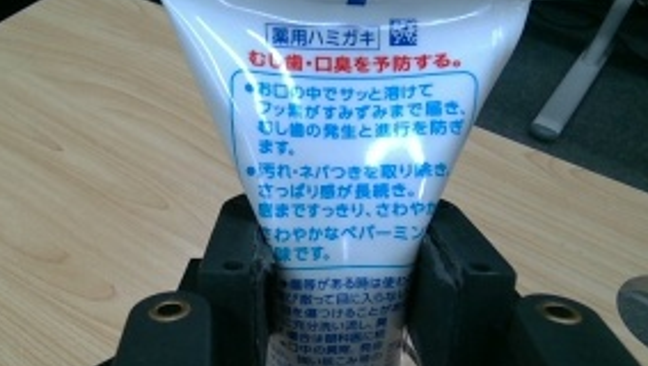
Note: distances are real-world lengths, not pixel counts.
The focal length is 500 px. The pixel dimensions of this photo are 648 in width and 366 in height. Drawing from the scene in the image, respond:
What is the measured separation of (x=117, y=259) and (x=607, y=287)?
276 millimetres

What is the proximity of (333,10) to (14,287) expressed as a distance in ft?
0.881

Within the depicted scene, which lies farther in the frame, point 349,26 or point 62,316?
point 62,316

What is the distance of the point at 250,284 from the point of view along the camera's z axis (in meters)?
0.075

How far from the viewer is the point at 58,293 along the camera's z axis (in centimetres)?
26.3

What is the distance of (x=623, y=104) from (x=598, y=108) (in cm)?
7.4

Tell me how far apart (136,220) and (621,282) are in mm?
283

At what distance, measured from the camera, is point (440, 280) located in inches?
3.22

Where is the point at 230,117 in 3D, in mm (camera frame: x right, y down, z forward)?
(-16, -11, 84)

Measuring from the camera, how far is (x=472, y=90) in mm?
85

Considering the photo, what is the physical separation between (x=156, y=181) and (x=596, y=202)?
0.916 feet

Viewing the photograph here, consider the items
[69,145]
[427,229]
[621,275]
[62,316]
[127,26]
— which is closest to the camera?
[427,229]

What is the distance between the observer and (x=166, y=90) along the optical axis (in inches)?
14.97

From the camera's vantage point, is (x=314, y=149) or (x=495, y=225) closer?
(x=314, y=149)

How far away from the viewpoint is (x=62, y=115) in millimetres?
359

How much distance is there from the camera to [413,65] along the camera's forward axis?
8.3cm

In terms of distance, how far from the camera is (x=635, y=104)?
1.383 metres

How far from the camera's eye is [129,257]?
28.0 cm

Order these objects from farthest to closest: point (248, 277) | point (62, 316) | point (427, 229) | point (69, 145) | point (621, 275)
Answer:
point (69, 145) → point (621, 275) → point (62, 316) → point (427, 229) → point (248, 277)

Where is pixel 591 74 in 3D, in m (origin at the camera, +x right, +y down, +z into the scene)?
(0.729, -0.294, 1.420)

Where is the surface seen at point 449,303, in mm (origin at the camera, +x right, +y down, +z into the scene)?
(20, 19, 79)

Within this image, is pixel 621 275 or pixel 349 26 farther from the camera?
pixel 621 275

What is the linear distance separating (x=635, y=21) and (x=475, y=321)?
190.2 cm
